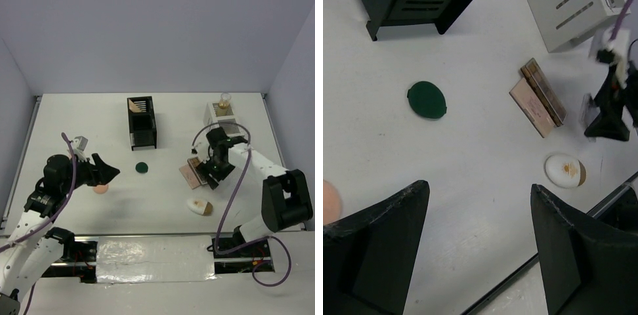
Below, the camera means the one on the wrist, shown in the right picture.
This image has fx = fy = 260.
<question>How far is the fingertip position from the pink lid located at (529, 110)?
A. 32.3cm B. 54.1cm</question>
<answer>A</answer>
